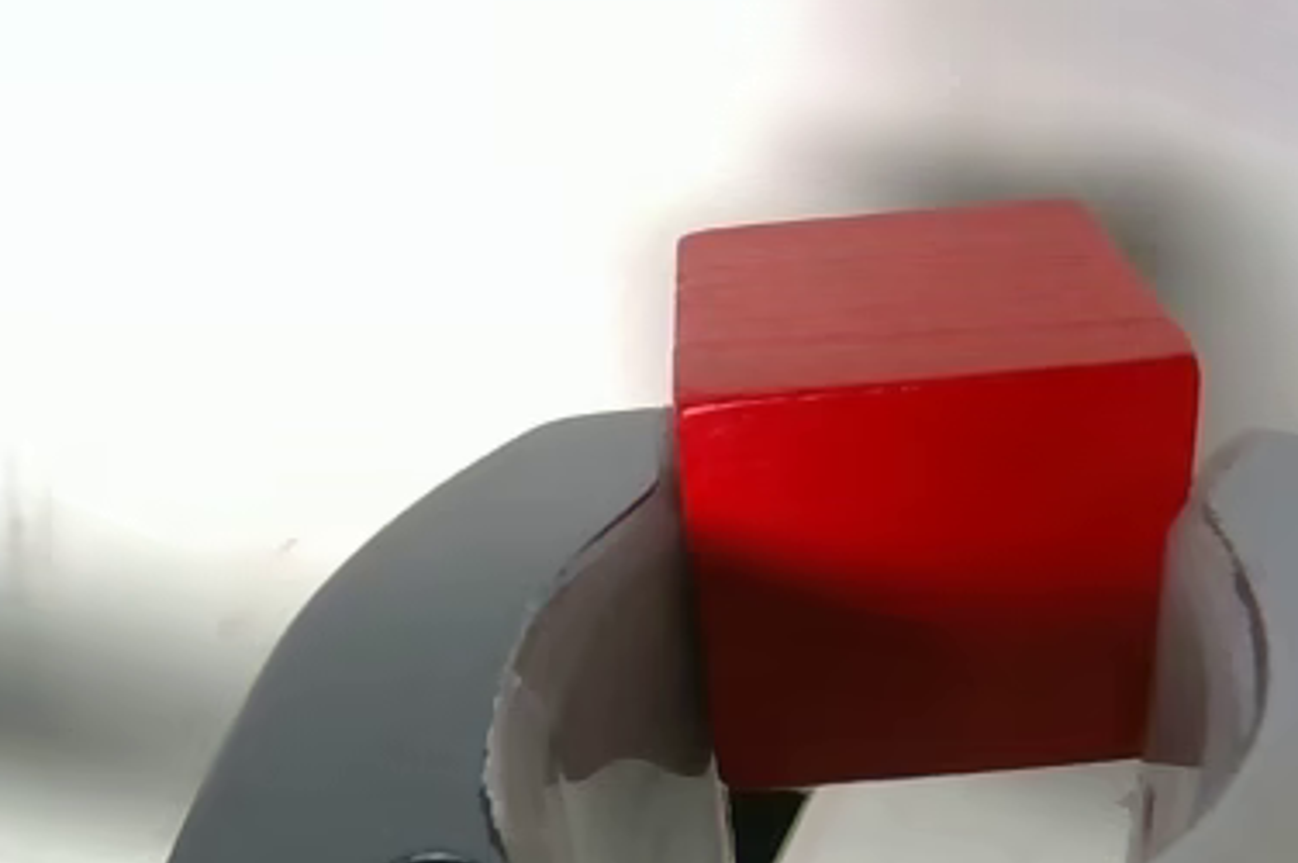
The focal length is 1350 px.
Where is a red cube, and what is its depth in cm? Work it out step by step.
Pixel: (933, 488)
Opposite edges: (681, 514), (1193, 471)
Apparent size = √((1193 − 681)² + (514 − 471)²) = 514 px
True size ≈ 3.9 cm
Depth = focal length × true size ÷ apparent size = 1350 × 3.9 ÷ 514 = 10.2 cm
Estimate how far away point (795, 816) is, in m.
0.297
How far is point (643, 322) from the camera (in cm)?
23.1
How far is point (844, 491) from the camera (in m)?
0.103
